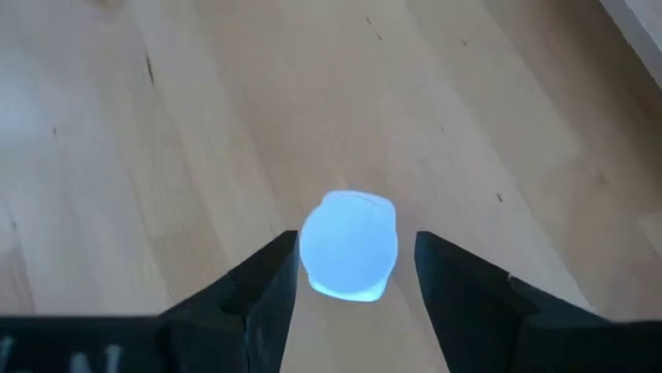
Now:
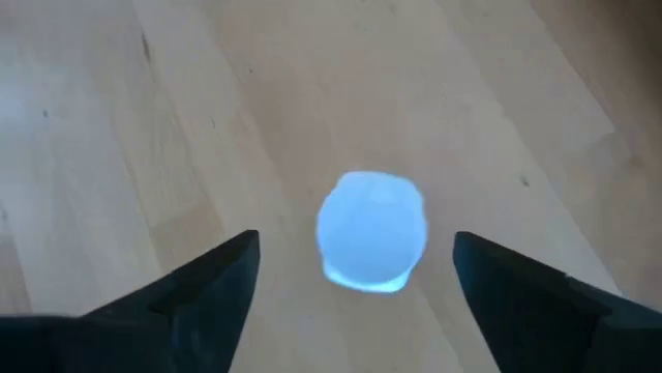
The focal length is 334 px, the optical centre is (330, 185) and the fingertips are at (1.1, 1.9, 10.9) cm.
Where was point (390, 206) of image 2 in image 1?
[366, 223]
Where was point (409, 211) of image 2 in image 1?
[383, 227]
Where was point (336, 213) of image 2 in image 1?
[319, 230]
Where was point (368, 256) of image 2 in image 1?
[344, 268]
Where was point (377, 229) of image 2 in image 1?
[352, 244]
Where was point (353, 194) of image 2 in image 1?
[334, 212]
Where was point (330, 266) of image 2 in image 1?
[314, 278]
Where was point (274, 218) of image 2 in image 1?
[266, 231]
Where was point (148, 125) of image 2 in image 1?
[149, 143]
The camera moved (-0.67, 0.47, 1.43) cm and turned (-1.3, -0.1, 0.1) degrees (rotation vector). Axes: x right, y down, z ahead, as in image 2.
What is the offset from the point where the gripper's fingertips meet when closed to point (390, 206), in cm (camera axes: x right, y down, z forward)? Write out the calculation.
Match in image 1: (366, 223)
Lens distortion: small
With the camera's turn undone = (366, 223) rotated by (1.3, 0.1, -0.1) degrees = (367, 215)
Parallax in x = 367 - 390 = -23 px
Pixels from centre = 367 - 330 = 37 px
Depth = (focal length * move right - pixels from centre * move ahead) / parallax = (334 * (-0.67) - 37 * 1.43) / (-23) = (-223.78 - 52.91) / (-23) = -276.69 / (-23) = 12.0 cm
Right of the camera = (x - centre x) * depth / focal length = (390 - 330) * 12.0 / 334 = 2.2 cm
Down from the camera = (y - centre y) * depth / focal length = (206 - 185) * 12.0 / 334 = 0.8 cm
Offset = (right, down, depth) - fingertips = (2.2, 0.8, 12.0) - (1.1, 1.9, 10.9) = (1.1, -1.1, 1.1) cm
Is that point where the fingertips would close? maybe
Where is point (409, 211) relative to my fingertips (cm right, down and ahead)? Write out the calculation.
Match in image 1: (383, 227)
Lens distortion: small
With the camera's turn undone = (383, 227) rotated by (1.3, 0.1, -0.1) degrees = (384, 219)
Parallax in x = 384 - 409 = -25 px
Pixels from centre = 384 - 330 = 54 px
Depth = (focal length * move right - pixels from centre * move ahead) / parallax = (334 * (-0.67) - 54 * 1.43) / (-25) = (-223.78 - 77.22) / (-25) = -301 / (-25) = 12.0 cm
Right of the camera = (x - centre x) * depth / focal length = (409 - 330) * 12.0 / 334 = 2.8 cm
Down from the camera = (y - centre y) * depth / focal length = (211 - 185) * 12.0 / 334 = 0.9 cm
Offset = (right, down, depth) - fingertips = (2.8, 0.9, 12.0) - (1.1, 1.9, 10.9) = (1.7, -1.0, 1.1) cm
Is that point where the fingertips would close? maybe
